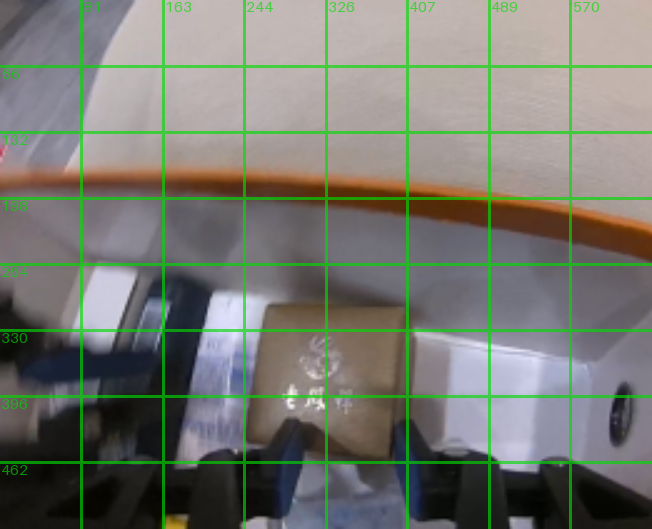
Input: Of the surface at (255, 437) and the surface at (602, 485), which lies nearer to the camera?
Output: The surface at (602, 485)
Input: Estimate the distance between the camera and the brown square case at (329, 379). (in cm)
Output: 16.7 cm
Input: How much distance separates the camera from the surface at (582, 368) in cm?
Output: 18.8 cm
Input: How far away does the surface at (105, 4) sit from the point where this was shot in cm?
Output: 182.1 cm
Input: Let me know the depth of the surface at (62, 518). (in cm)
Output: 5.9 cm
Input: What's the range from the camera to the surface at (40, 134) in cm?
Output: 133.9 cm
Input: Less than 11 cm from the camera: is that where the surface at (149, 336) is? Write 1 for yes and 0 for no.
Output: 0
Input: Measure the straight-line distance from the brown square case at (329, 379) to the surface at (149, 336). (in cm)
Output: 10.4 cm
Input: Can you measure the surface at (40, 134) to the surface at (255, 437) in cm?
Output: 160.2 cm
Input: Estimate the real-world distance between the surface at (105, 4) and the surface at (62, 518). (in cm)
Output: 243.6 cm
